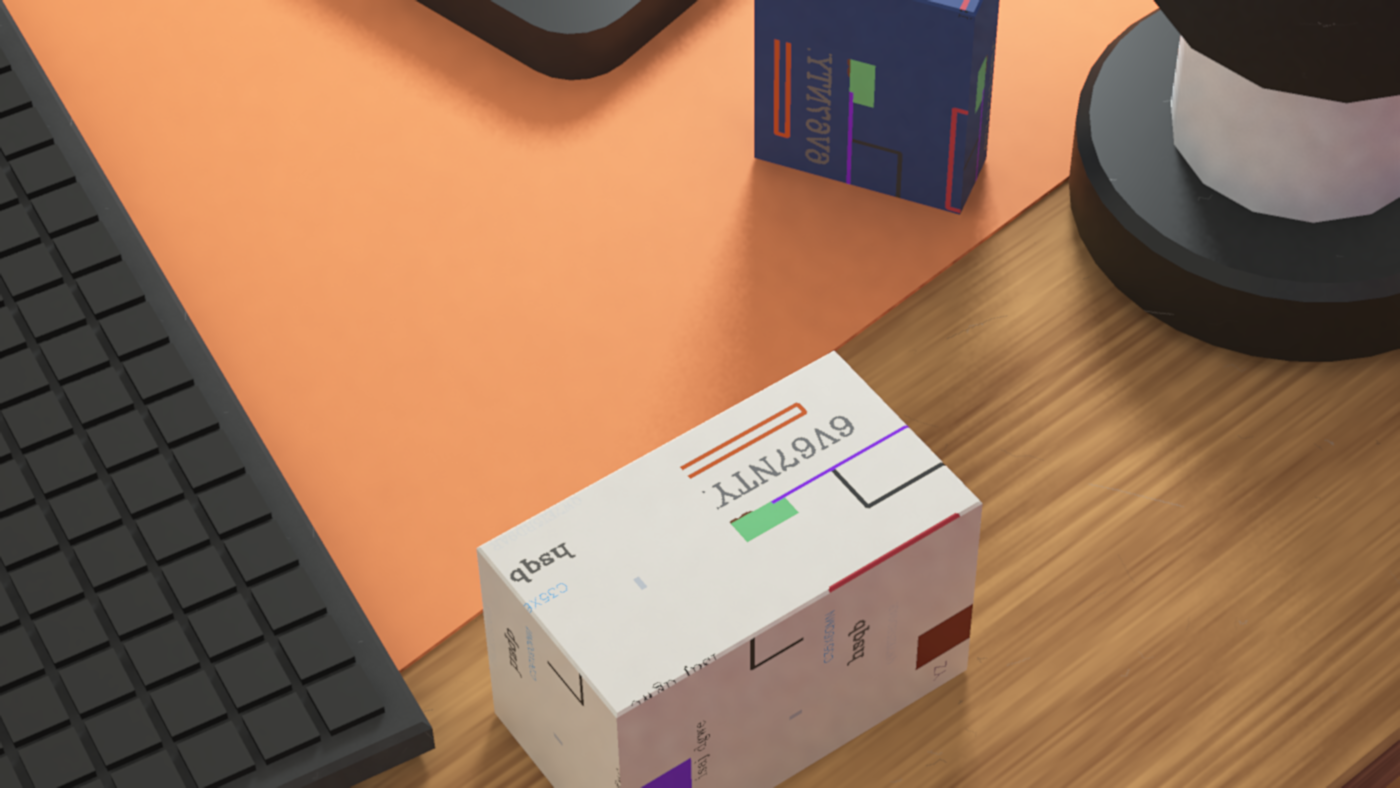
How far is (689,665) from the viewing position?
77.7 cm

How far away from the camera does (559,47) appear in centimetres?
100.8

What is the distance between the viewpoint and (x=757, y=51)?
0.957m

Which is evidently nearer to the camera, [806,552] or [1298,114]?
[806,552]

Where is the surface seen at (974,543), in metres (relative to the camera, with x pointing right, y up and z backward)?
(0.073, -0.040, -0.821)

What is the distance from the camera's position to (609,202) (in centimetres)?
98.3

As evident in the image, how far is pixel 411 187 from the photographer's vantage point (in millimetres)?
988

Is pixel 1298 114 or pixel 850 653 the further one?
pixel 1298 114

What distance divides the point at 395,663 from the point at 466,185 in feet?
0.607

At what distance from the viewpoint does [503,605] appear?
2.642ft

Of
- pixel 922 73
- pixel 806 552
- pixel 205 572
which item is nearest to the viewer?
pixel 806 552

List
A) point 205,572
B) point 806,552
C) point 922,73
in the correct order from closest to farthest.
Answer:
point 806,552
point 205,572
point 922,73

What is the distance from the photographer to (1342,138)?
0.900m

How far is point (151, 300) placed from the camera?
94.0 centimetres

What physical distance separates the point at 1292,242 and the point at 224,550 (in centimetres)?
32.5

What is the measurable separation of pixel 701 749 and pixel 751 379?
0.534 ft

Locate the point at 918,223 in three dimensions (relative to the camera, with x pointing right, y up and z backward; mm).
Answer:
(69, 54, -975)

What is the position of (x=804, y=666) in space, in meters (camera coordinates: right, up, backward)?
(0.027, -0.071, -0.809)

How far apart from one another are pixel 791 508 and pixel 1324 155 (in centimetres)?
21.0

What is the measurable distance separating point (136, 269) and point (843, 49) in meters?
0.226

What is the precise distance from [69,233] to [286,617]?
0.544ft

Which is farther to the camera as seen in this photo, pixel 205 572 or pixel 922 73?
pixel 922 73

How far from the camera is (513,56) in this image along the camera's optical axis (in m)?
1.025
